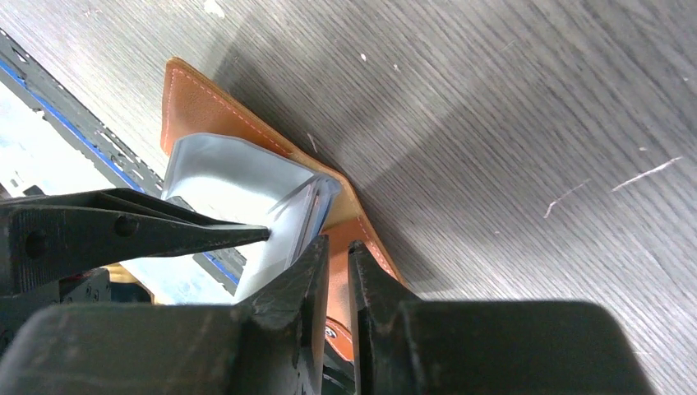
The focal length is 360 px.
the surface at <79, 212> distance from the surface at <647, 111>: 6.2 inches
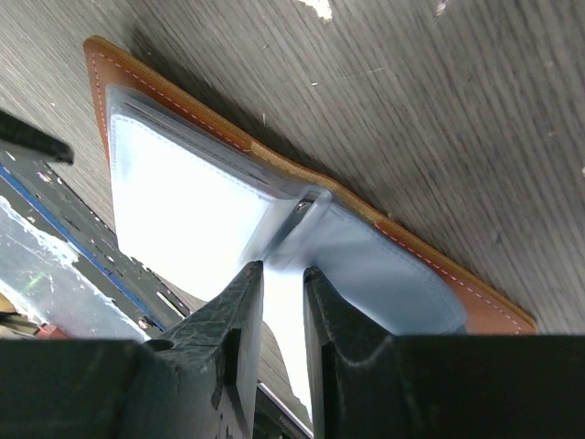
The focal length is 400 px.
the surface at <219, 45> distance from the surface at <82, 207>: 6.7 inches
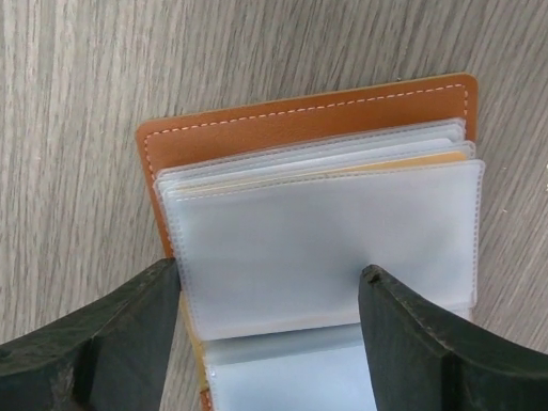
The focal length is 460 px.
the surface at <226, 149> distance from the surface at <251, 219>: 0.9 inches
